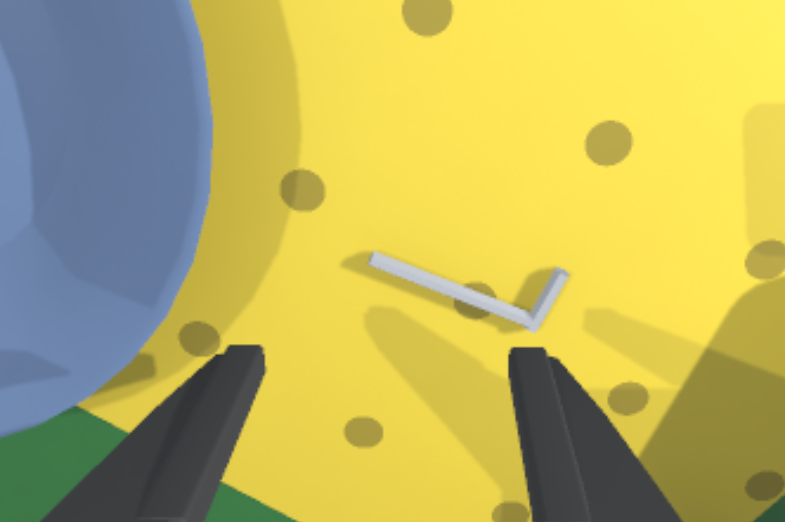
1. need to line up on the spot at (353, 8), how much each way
0.9 cm to the left; 6.5 cm up.
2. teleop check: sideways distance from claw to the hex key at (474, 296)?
2.0 cm to the right.
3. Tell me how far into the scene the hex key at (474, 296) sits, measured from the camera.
Around 16.6 cm.
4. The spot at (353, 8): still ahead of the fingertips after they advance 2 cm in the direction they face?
Yes.
